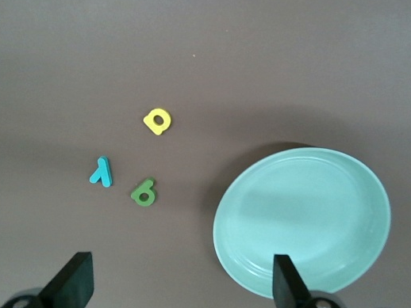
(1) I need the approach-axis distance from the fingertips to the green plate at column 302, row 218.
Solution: About 194 millimeters
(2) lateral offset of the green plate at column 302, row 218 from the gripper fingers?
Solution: Right 127 millimeters
